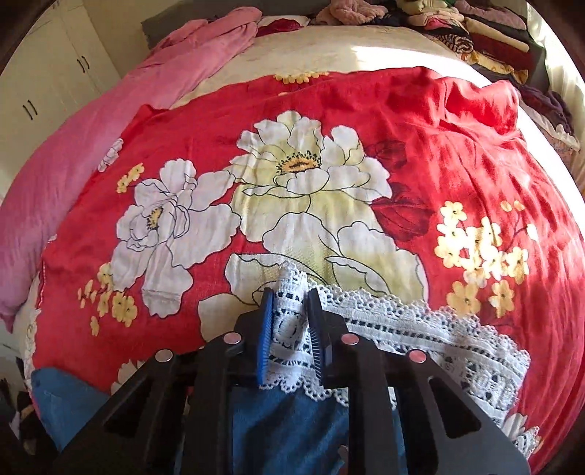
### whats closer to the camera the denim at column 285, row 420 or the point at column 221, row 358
the point at column 221, row 358

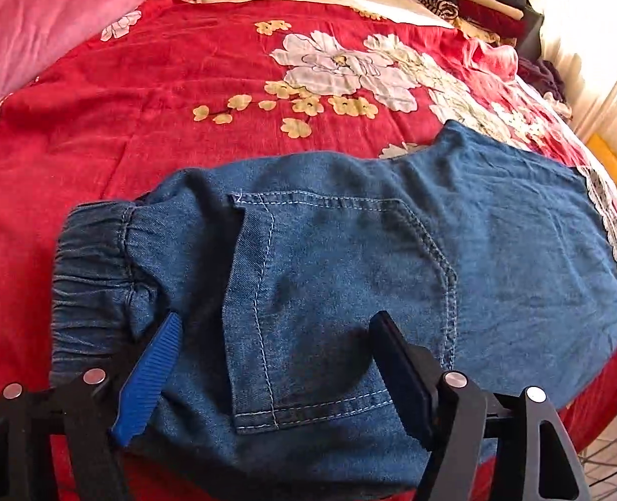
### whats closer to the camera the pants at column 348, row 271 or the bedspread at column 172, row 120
the pants

